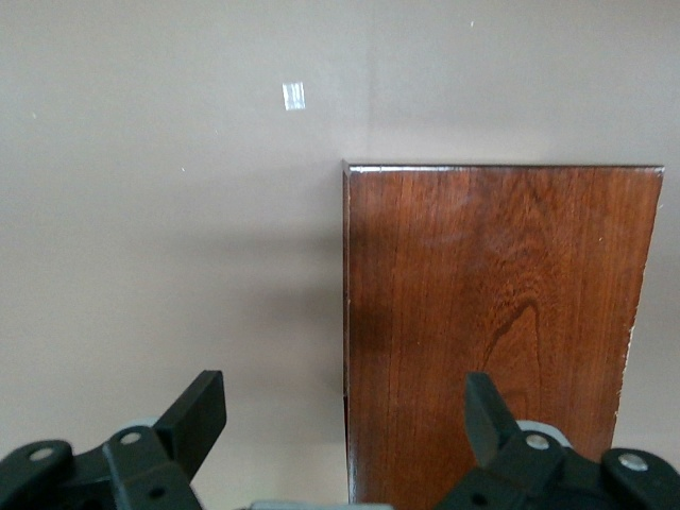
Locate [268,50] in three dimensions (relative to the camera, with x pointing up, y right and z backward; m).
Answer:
(0.247, -0.088, -0.483)

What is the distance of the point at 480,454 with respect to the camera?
12.9cm

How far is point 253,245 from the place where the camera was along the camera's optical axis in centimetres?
54.1

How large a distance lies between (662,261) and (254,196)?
0.574m

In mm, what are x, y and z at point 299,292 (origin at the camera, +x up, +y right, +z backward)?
(-45, -60, -560)

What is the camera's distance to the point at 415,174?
321 millimetres

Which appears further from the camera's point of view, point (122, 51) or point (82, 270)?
point (82, 270)

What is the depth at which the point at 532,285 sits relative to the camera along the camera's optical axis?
0.350 metres

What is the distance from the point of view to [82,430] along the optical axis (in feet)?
1.965

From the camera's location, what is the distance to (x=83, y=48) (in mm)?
474

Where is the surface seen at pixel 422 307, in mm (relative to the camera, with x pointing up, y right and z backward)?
(-41, 67, -349)

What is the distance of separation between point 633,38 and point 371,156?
1.141 feet

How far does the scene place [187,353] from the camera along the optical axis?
0.575 meters

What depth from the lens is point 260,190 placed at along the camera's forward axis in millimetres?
524

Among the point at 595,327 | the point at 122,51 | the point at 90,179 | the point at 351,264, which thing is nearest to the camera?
the point at 351,264

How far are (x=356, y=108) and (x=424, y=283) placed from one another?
0.265 m

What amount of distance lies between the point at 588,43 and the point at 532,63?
70 mm

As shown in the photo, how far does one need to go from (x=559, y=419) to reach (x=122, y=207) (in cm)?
54.9

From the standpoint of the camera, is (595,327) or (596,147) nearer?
(595,327)

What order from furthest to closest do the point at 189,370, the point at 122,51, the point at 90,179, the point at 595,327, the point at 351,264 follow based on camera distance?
the point at 189,370
the point at 90,179
the point at 122,51
the point at 595,327
the point at 351,264

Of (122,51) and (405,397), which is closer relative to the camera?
(405,397)

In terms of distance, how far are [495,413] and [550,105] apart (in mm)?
510

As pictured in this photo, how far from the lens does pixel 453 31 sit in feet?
1.598
